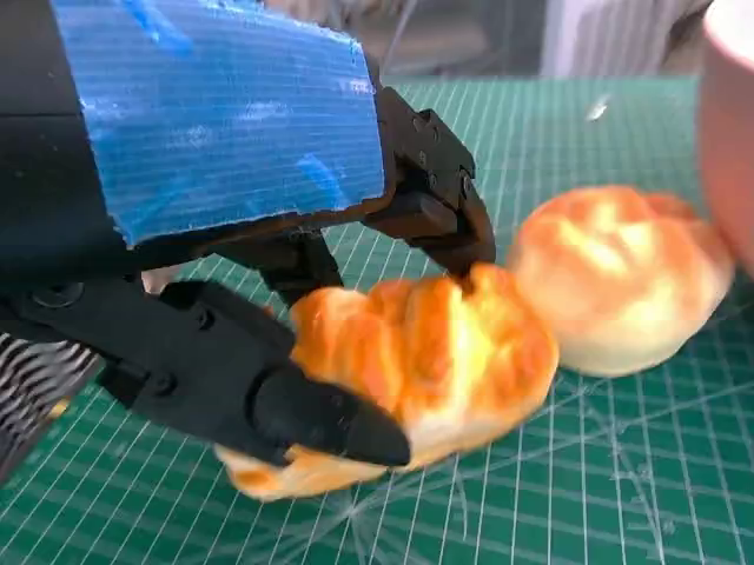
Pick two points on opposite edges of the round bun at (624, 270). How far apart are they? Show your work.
Real size ≈ 6.4 cm
Opposite edges: (578, 188), (672, 354)
Size in the image = sqrt((672 - 578)^2 + (354 - 188)^2) = 191 px
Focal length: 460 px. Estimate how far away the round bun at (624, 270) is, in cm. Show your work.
Distance from the camera = focal length * real size / size in the image = 460 * 6.4 / 191 = 15.4 cm
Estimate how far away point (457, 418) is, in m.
0.125
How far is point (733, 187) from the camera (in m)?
0.145
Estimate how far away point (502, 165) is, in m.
0.271
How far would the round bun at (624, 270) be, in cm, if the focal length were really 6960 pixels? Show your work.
Distance from the camera = focal length * real size / size in the image = 6960 * 6.4 / 191 = 233.2 cm
